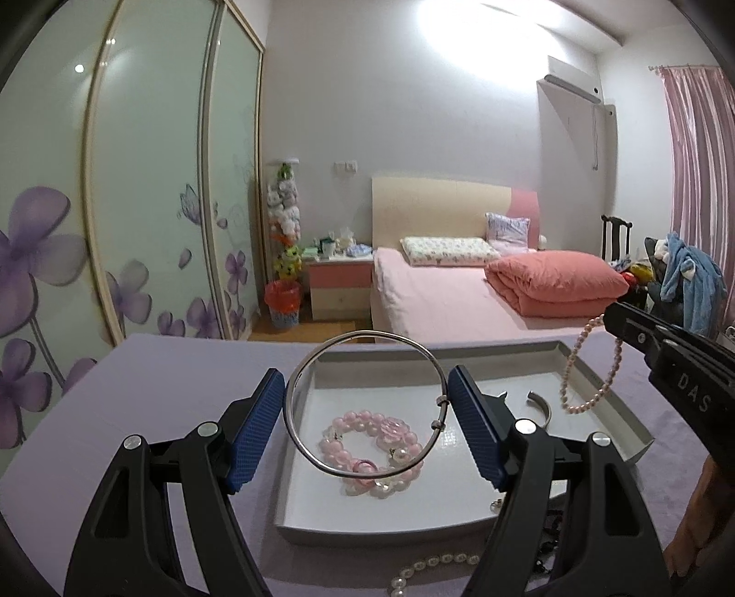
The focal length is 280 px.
Question: From the camera, how far is the lavender cloth at (184, 389)?
Answer: Looks like 0.28 m.

Question: What distance is the floral wardrobe at (138, 207) from the camera at?
Answer: 0.73 m.

Question: Let me know the depth of point (314, 310).
Answer: 2.03 m or so.

Question: How far is the pink bed at (459, 294) to the lavender cloth at (184, 389)?
Answer: Approximately 1.28 m.

